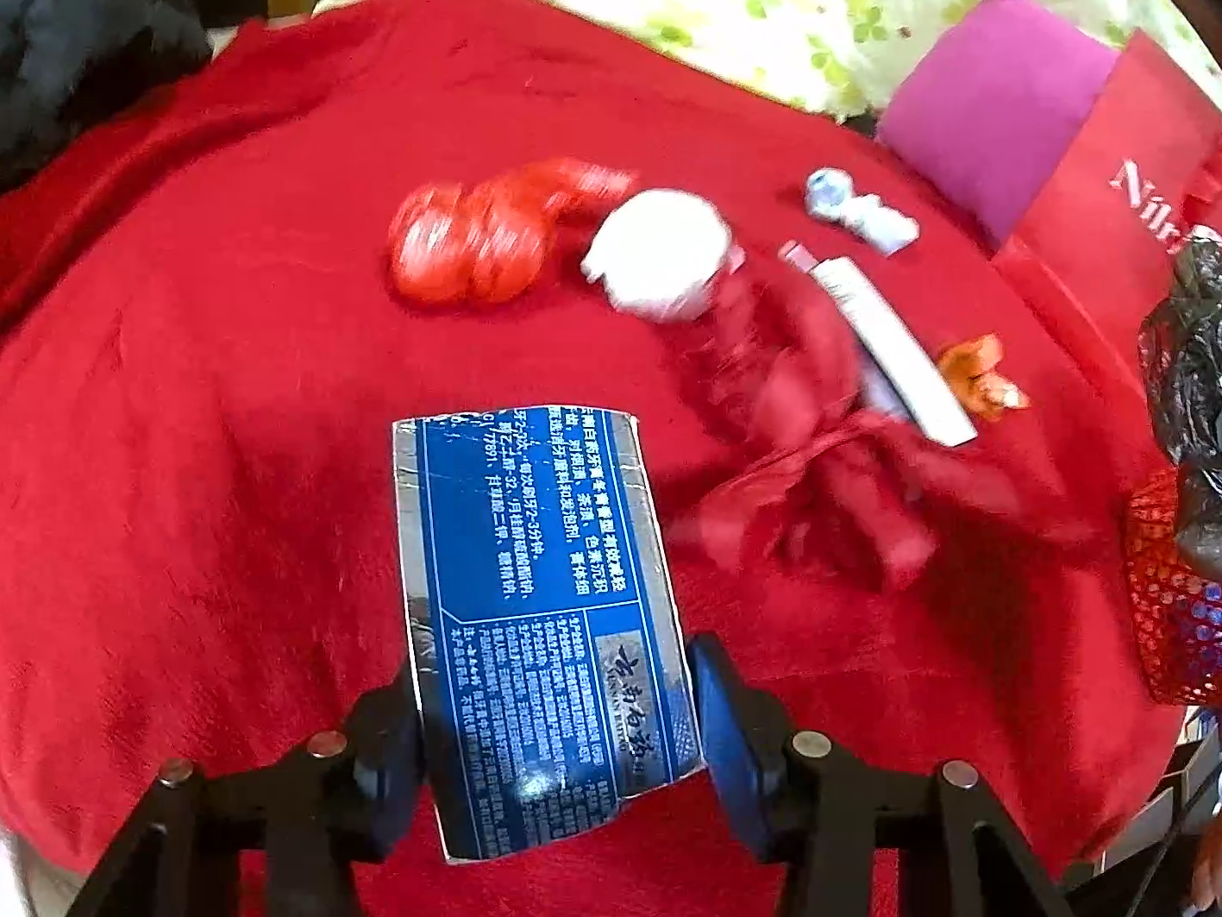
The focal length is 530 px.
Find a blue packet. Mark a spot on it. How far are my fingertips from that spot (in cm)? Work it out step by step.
Where the fingertips would meet: pixel (561, 646), depth ≈ 13.1 cm
Blue packet: pixel (539, 606), depth ≈ 9.2 cm
Forward = object depth - fingertip depth = 9.2 - 13.1 = -3.9 cm
Right of the fingertips ≈ -0.4 cm
Down from the fingertips ≈ -1.7 cm
Distance = √(forward² + right² + down²) = √((-3.9)² + (-0.4)² + (-1.7)²) = 4.3 cm
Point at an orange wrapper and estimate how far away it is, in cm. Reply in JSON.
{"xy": [979, 373], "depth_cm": 19.5}
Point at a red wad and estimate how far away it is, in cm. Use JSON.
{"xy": [470, 248], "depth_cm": 17.9}
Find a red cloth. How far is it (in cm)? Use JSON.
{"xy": [134, 434], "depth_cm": 15.7}
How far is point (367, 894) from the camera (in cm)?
10.4
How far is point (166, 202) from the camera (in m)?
0.240
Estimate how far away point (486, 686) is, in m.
0.089
